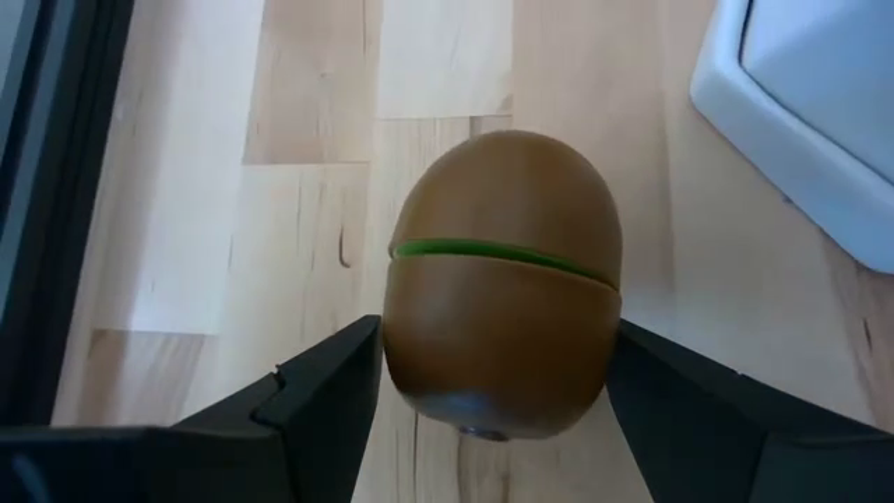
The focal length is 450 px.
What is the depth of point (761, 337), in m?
0.115
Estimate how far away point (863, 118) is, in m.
0.092
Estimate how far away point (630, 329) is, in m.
0.096
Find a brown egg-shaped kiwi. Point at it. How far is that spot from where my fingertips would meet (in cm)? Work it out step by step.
Where the fingertips would meet: pixel (492, 335), depth ~ 11.0 cm
Brown egg-shaped kiwi: pixel (503, 281), depth ~ 8.2 cm
Forward = object depth - fingertip depth = 8.2 - 11.0 = -2.8 cm
Right of the fingertips ~ -0.1 cm
Down from the fingertips ~ -1.4 cm
Total distance = sqrt(forward**2 + right**2 + down**2) = sqrt((-2.8)**2 + (-0.1)**2 + (-1.4)**2) = 3.1 cm
